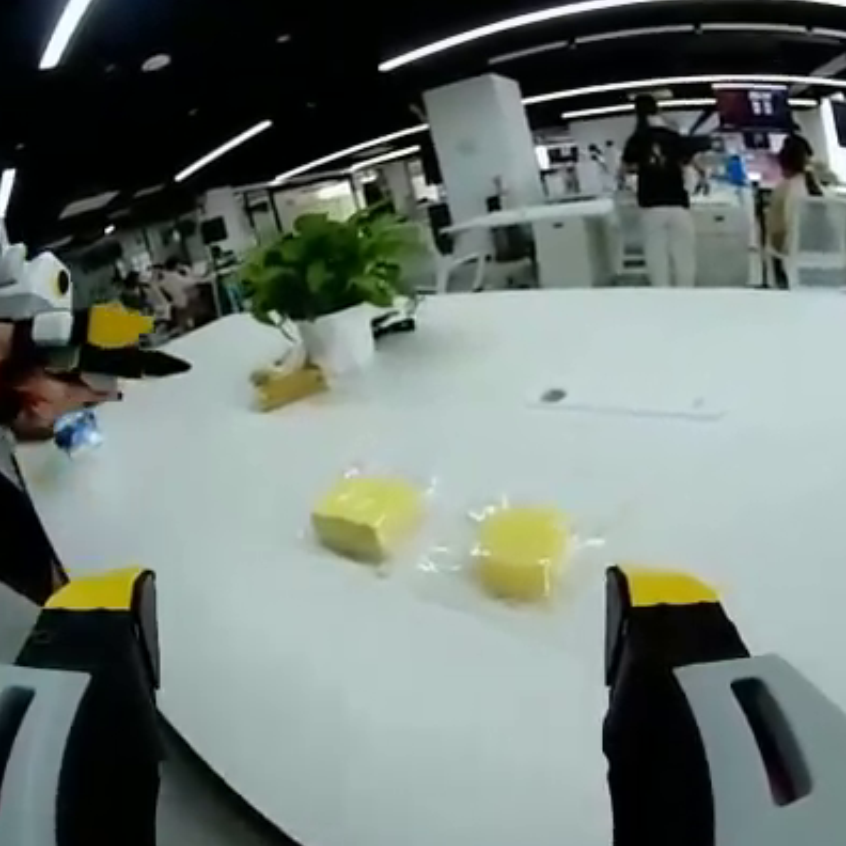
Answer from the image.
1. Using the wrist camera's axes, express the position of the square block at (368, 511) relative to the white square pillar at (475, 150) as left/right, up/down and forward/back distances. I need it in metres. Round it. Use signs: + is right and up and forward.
(-1.19, -2.97, -4.67)
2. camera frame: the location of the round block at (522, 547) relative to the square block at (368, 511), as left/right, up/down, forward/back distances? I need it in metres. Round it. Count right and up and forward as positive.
(+0.12, -0.01, -0.09)
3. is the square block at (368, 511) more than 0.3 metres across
nope
